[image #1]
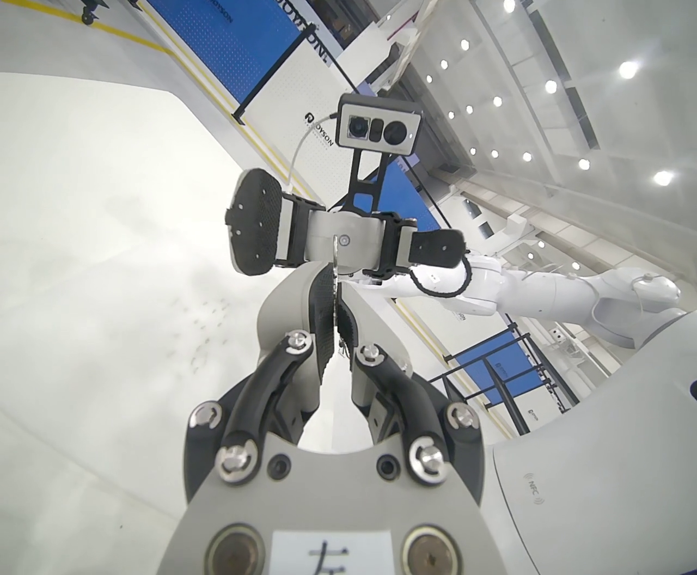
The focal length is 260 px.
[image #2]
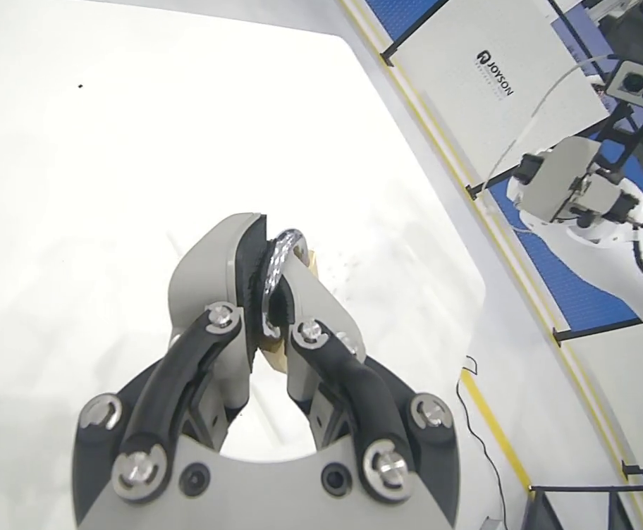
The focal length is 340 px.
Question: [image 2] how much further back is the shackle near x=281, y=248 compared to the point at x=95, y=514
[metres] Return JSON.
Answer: {"answer_m": 0.07}

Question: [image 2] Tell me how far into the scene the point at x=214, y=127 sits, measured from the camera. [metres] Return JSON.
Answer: {"answer_m": 0.33}

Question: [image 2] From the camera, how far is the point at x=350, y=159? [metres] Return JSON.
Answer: {"answer_m": 0.51}

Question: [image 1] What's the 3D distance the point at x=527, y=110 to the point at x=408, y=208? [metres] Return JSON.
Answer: {"answer_m": 3.85}

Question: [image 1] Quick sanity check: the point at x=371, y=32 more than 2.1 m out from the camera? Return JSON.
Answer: {"answer": true}

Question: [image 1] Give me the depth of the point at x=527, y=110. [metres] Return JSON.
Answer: {"answer_m": 4.53}

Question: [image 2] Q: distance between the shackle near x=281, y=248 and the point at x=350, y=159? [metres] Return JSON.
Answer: {"answer_m": 0.42}

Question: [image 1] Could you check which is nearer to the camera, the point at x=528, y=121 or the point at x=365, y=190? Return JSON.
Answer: {"answer": "point at x=365, y=190"}

